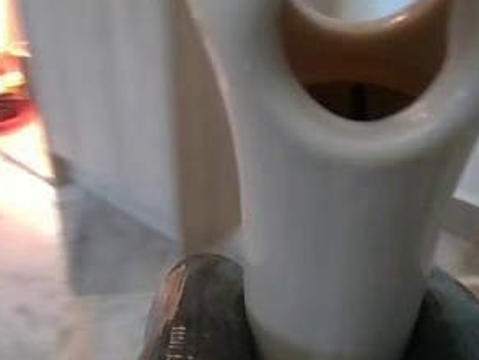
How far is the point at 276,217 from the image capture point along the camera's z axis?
0.07m

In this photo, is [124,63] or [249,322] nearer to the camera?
[249,322]

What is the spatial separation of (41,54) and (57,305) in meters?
0.45

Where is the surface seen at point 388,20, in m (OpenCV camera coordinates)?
(0.015, -0.016, 0.066)

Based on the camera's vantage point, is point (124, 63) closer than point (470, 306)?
No

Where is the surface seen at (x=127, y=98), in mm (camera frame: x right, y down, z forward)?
(-179, -130, 1108)

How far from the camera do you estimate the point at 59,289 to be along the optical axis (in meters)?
1.16

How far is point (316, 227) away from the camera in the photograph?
2.52 inches

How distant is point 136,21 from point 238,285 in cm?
96.8

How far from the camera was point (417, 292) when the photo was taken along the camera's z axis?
0.07m

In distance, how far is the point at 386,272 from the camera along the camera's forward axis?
67 millimetres

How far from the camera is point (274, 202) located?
0.214 ft

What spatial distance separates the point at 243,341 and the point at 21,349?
1.05 meters

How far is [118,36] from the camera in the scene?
1.05 meters

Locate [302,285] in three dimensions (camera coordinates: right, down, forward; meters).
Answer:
(0.007, 0.011, 0.069)

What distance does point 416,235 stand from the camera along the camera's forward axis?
66mm

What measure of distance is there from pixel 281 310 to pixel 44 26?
47.04 inches

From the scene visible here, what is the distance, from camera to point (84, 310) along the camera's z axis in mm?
1117

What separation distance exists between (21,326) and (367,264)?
1105mm
